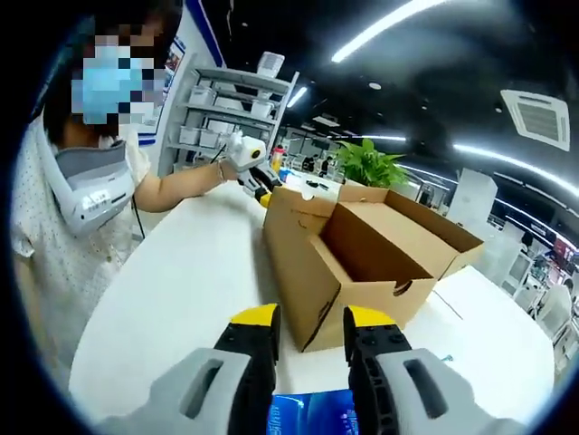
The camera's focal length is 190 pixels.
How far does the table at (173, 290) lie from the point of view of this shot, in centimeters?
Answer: Approx. 17.0 centimeters.
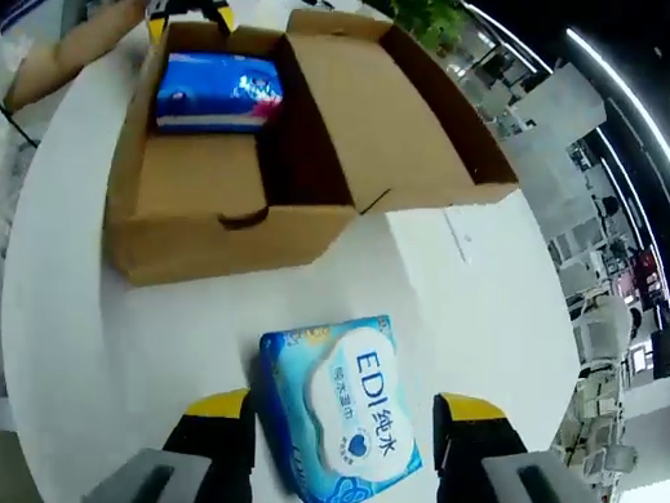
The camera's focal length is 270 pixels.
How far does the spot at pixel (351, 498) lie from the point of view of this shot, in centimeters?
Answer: Approx. 12.9 centimeters.
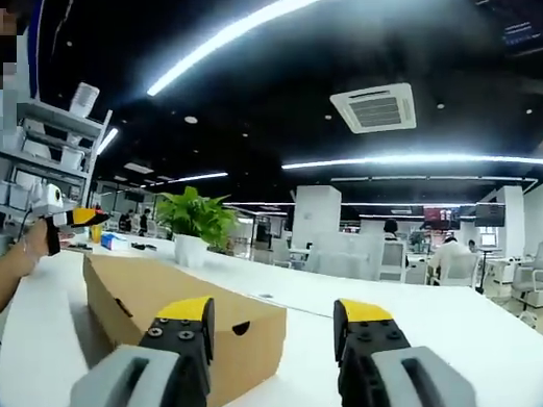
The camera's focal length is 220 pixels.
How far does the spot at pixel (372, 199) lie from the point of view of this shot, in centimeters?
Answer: Approx. 535.2 centimeters.
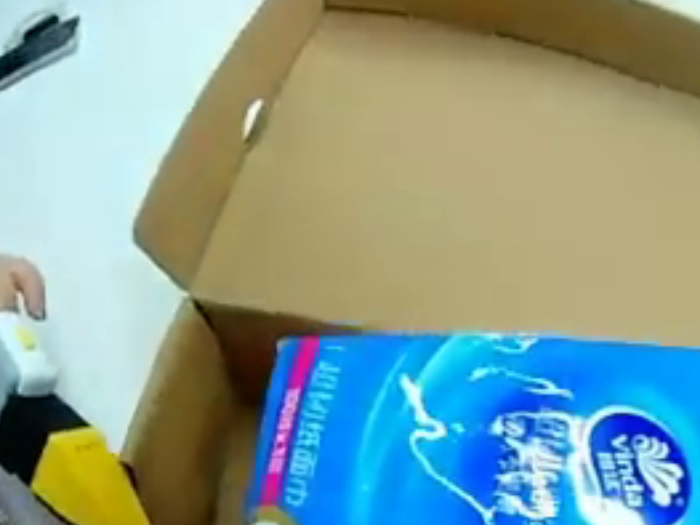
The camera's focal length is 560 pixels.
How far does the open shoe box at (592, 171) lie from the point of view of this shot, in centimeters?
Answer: Approx. 19.8 centimeters.
